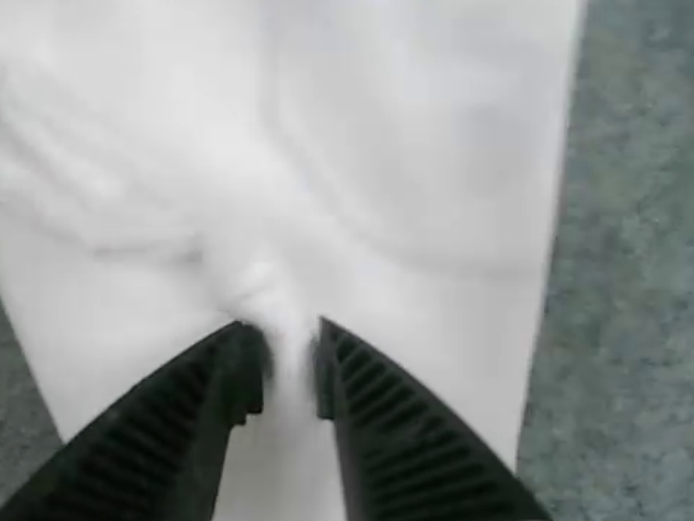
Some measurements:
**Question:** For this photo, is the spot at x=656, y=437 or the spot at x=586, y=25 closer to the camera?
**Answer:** The spot at x=586, y=25

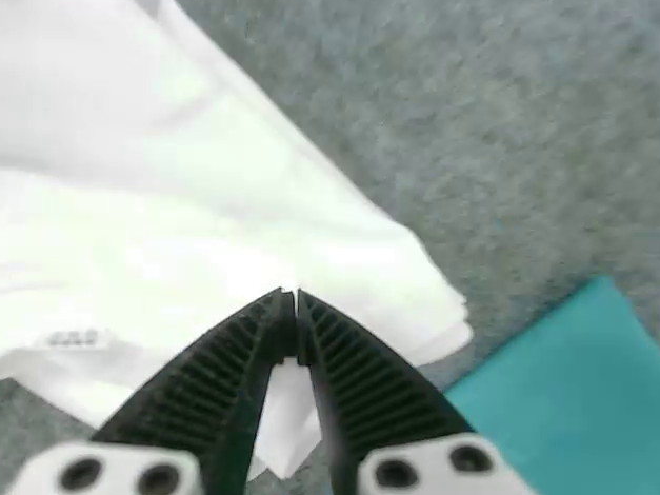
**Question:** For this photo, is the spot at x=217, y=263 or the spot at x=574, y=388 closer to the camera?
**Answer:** The spot at x=217, y=263

